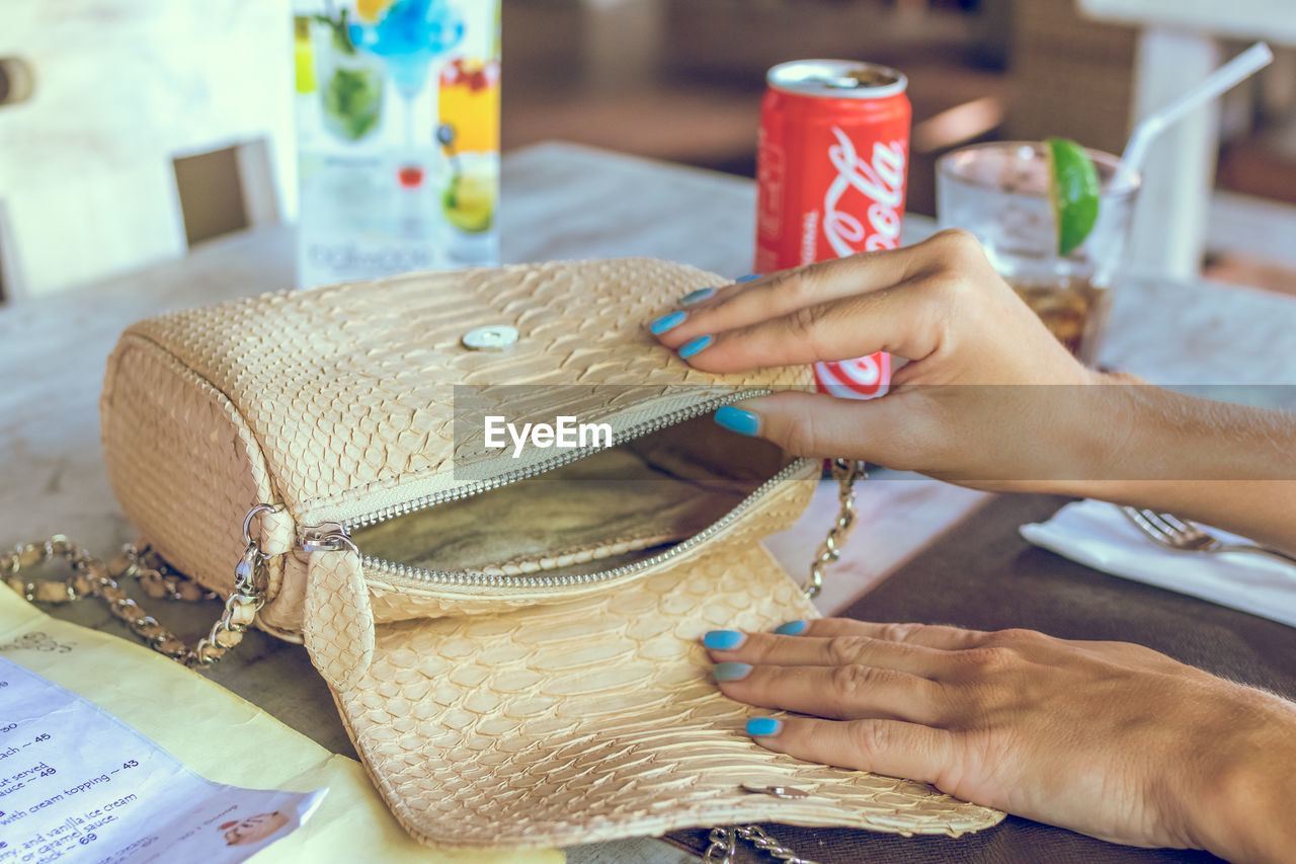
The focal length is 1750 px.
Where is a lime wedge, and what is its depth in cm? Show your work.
Location: (1072, 192)
Edge pixels: (1064, 138), (1076, 248)
Apparent span = sqrt((1076 - 1064)^2 + (248 - 138)^2) = 111 px
Real span: about 4.3 cm
Distance = focal length * real span / apparent span = 1750 * 4.3 / 111 = 67.8 cm
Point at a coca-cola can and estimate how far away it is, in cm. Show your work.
Location: (832, 179)
Edge pixels: (829, 60), (840, 394)
Apparent span = sqrt((840 - 829)^2 + (394 - 60)^2) = 334 px
Real span: about 11.8 cm
Distance = focal length * real span / apparent span = 1750 * 11.8 / 334 = 61.8 cm
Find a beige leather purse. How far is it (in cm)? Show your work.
Location: (490, 545)
Edge pixels: (140, 324), (963, 831)
Apparent span = sqrt((963 - 140)^2 + (831 - 324)^2) = 967 px
Real span: about 29.0 cm
Distance = focal length * real span / apparent span = 1750 * 29.0 / 967 = 52.5 cm
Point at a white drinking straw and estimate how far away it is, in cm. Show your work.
Location: (1189, 104)
Edge pixels: (1115, 183), (1265, 45)
Apparent span = sqrt((1265 - 1115)^2 + (183 - 45)^2) = 204 px
Real span: about 8.3 cm
Distance = focal length * real span / apparent span = 1750 * 8.3 / 204 = 71.2 cm
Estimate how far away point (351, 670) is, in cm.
50.1
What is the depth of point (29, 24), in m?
0.748
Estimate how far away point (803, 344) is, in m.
0.539
